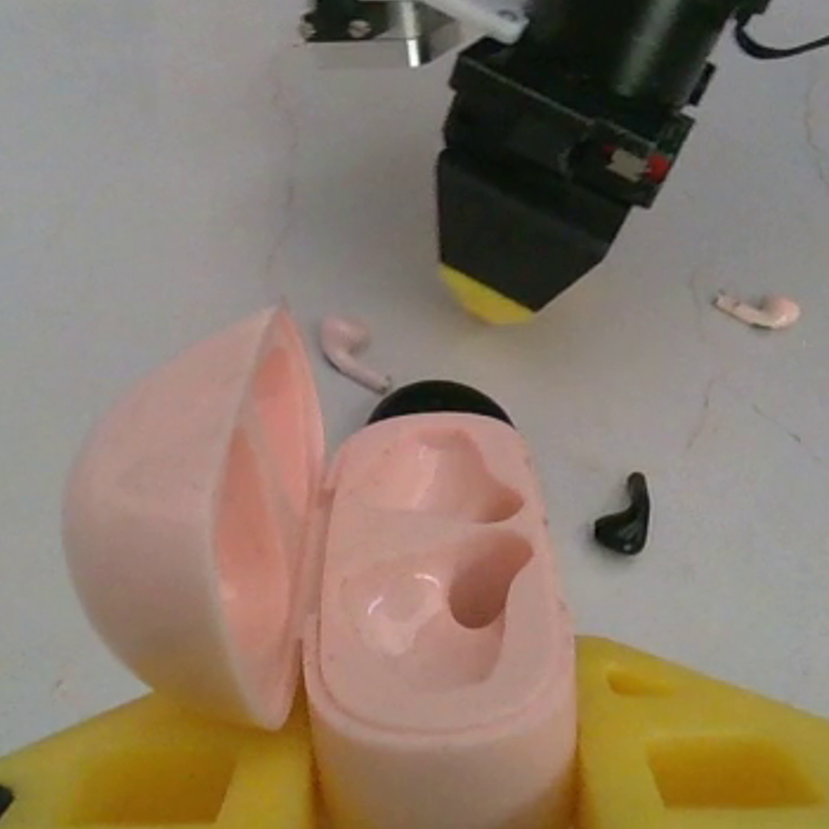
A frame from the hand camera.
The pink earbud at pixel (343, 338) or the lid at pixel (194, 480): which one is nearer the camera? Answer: the lid
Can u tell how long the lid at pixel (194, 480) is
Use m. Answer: ~0.03 m
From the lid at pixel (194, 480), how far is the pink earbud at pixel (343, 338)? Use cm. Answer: ~26 cm
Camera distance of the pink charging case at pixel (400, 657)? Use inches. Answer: ~3 in
